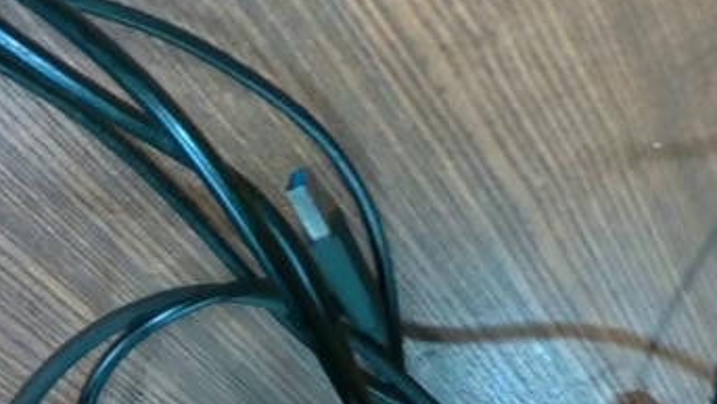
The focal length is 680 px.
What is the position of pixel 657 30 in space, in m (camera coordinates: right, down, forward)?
(0.072, -0.041, 0.156)

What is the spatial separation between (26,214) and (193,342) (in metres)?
0.04

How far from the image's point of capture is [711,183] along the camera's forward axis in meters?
0.17

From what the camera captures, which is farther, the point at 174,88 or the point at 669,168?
the point at 669,168

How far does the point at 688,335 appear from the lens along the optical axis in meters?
0.19

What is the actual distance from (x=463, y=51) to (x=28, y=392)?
0.401ft

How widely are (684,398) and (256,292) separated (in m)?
0.14

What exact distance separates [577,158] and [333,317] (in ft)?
0.23

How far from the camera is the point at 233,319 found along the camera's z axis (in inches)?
6.40

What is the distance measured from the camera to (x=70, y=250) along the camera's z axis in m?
0.15

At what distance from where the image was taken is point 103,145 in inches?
5.70

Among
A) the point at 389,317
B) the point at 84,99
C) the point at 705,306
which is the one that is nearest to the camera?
the point at 84,99

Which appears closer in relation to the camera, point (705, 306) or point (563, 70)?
point (563, 70)

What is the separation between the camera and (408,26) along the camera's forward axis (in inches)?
5.76

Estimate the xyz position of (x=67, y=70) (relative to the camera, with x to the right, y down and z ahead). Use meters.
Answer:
(-0.055, -0.025, 0.138)

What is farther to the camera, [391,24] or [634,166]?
[634,166]

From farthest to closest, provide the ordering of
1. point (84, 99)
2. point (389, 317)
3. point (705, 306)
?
1. point (705, 306)
2. point (389, 317)
3. point (84, 99)

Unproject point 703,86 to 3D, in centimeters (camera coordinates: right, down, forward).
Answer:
(8.8, -2.9, 16.3)

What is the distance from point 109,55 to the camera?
138 millimetres

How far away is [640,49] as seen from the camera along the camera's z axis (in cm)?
15.7

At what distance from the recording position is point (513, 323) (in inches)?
6.96

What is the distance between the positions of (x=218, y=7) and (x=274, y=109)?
2.3 centimetres

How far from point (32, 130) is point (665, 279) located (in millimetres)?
159
